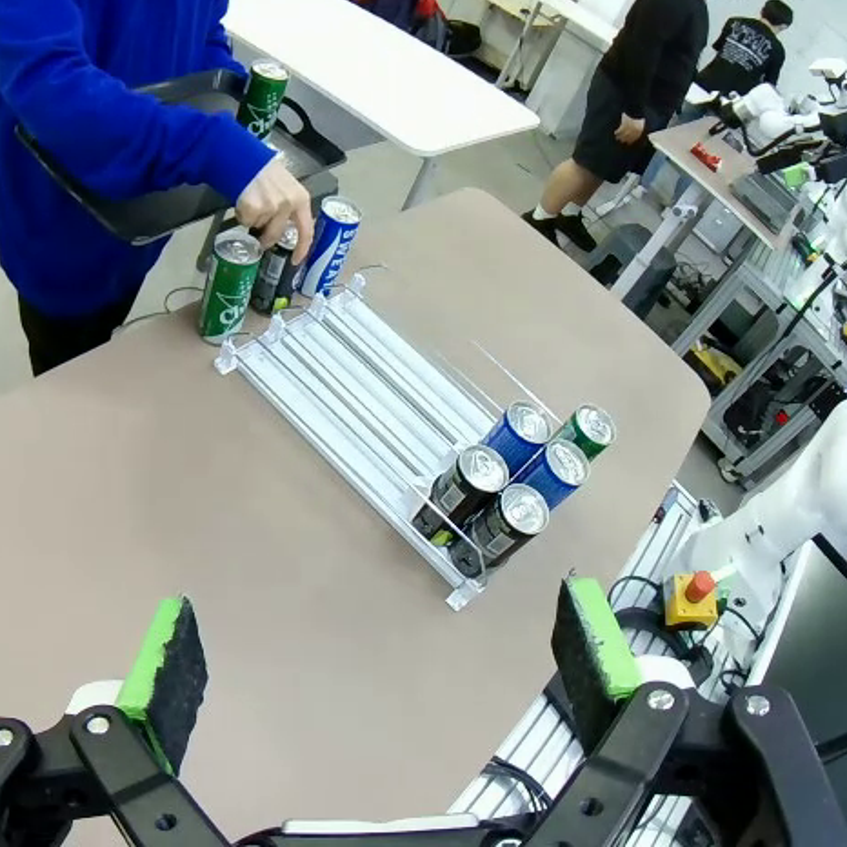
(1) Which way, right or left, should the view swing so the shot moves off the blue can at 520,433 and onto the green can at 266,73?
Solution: left
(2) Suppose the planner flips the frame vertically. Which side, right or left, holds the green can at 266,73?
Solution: left
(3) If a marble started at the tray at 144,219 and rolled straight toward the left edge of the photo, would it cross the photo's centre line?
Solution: no
